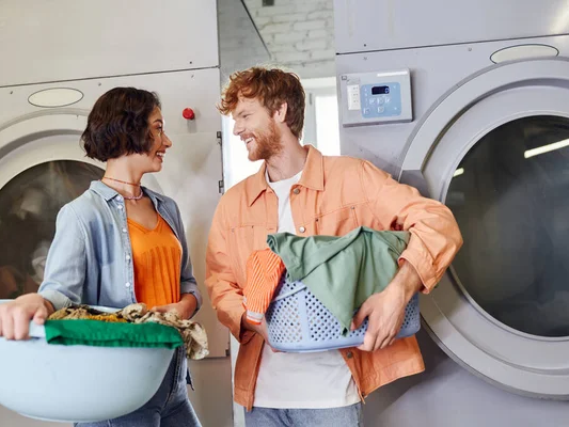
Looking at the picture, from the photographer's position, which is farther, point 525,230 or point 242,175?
point 242,175

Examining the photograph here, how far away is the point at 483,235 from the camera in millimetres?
1715

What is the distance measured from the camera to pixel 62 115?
1.96m

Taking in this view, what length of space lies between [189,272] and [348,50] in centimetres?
78

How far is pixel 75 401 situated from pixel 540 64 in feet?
4.53

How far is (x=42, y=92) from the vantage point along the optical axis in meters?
2.06

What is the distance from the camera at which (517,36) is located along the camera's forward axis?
1734 millimetres

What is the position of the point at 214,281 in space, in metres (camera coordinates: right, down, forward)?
(-0.18, 0.17, 1.57)

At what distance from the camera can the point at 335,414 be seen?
1.38 metres

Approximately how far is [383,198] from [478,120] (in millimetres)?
442

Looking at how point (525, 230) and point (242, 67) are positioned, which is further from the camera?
point (242, 67)

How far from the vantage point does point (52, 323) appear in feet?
3.34

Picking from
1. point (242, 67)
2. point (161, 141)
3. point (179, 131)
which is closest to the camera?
point (161, 141)

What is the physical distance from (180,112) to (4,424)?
45.7 inches

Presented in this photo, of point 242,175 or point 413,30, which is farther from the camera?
point 242,175

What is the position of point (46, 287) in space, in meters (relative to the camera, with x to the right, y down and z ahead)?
(-0.48, 0.15, 1.24)

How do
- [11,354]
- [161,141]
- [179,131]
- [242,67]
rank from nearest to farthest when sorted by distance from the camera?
1. [11,354]
2. [161,141]
3. [179,131]
4. [242,67]

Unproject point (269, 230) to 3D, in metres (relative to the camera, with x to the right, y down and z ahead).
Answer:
(-0.04, 0.04, 1.51)

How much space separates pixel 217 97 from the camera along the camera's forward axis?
196 centimetres

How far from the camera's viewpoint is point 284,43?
3.46 m

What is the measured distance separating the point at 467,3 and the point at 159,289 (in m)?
1.17

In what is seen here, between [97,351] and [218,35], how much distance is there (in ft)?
4.11

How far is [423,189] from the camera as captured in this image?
65.5 inches
